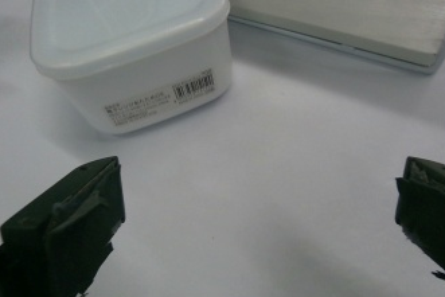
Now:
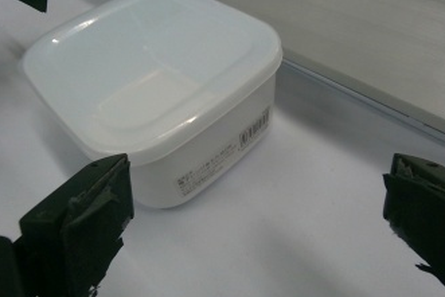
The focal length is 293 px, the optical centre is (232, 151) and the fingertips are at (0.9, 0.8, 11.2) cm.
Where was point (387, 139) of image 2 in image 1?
[329, 66]
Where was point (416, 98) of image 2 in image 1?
[346, 28]
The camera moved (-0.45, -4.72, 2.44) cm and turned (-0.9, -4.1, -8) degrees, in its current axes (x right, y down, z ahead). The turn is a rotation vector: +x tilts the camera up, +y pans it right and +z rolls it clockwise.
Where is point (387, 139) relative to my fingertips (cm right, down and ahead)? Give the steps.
Same point in image 1: (329, 66)
Lens distortion: small
Corrected for the turn = (329, 66) rotated by (0.9, 4.1, 8) degrees = (365, 75)
Parallax in y = 75 - 139 = -64 px
Pixels from centre = 75 - 151 = -76 px
Depth = (focal length * move down - pixels from centre * move ahead) / parallax = (293 * (-4.72) - (-76) * 2.44) / (-64) = (-1382.96 - (-185.44)) / (-64) = -1197.52 / (-64) = 18.7 cm
Right of the camera = (x - centre x) * depth / focal length = (387 - 232) * 18.7 / 293 = 9.9 cm
Down from the camera = (y - centre y) * depth / focal length = (139 - 151) * 18.7 / 293 = -0.8 cm
From the fingertips = (right, down, depth) - fingertips = (9.9, -0.8, 18.7) - (0.9, 0.8, 11.2) = (9.0, -1.6, 7.5) cm
Is that point where the fingertips would close? no
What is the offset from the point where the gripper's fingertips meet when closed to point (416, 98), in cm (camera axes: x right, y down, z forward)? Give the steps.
Same point in image 1: (346, 28)
Lens distortion: small
Corrected for the turn = (346, 28) rotated by (0.9, 4.1, 8) degrees = (389, 38)
Parallax in y = 38 - 98 = -60 px
Pixels from centre = 38 - 151 = -113 px
Depth = (focal length * move down - pixels from centre * move ahead) / parallax = (293 * (-4.72) - (-113) * 2.44) / (-60) = (-1382.96 - (-275.72)) / (-60) = -1107.24 / (-60) = 18.5 cm
Right of the camera = (x - centre x) * depth / focal length = (416 - 232) * 18.5 / 293 = 11.6 cm
Down from the camera = (y - centre y) * depth / focal length = (98 - 151) * 18.5 / 293 = -3.3 cm
From the fingertips = (right, down, depth) - fingertips = (11.6, -3.3, 18.5) - (0.9, 0.8, 11.2) = (10.7, -4.1, 7.3) cm
Is that point where the fingertips would close? no
